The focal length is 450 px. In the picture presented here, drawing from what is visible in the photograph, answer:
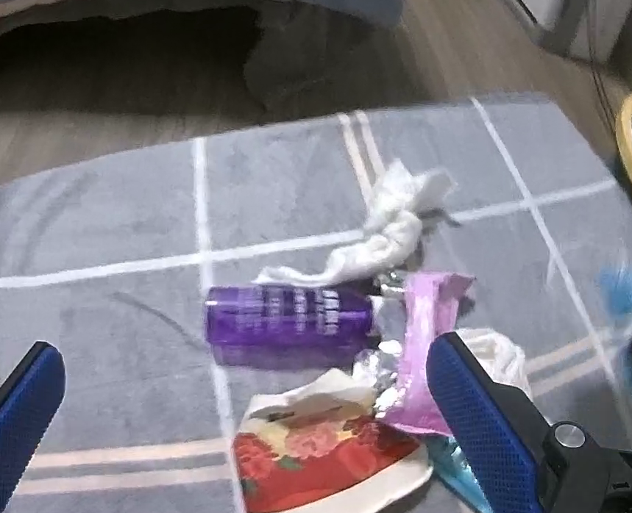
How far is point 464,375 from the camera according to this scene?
0.10 m

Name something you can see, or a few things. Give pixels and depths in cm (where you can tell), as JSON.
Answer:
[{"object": "red flowered packet", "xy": [321, 460], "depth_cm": 20.3}, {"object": "twisted white tissue", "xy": [395, 224], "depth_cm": 27.4}, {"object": "pink wrapper", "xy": [422, 339]}, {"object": "purple bottle", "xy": [285, 320], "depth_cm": 23.3}]

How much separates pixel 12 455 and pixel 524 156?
0.39m

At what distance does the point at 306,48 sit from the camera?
656 millimetres

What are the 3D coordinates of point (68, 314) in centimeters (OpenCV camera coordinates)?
(-14.9, 3.8, 24.4)

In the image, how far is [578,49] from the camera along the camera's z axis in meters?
0.88

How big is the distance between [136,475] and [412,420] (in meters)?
0.14

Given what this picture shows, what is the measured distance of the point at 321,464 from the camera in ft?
0.66

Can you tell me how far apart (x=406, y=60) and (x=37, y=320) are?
77.3 cm

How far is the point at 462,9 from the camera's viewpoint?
0.95 meters

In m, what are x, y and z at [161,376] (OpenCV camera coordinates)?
(-0.084, 0.068, 0.236)

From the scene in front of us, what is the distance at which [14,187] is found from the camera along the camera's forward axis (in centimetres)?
28.6

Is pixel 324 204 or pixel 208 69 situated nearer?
pixel 324 204

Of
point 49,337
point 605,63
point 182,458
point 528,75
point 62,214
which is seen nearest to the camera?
point 182,458

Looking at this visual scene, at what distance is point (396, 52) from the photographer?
31.75 inches

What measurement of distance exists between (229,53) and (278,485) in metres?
0.75

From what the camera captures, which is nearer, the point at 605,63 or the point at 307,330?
the point at 307,330

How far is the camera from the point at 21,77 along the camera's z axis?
2.265ft
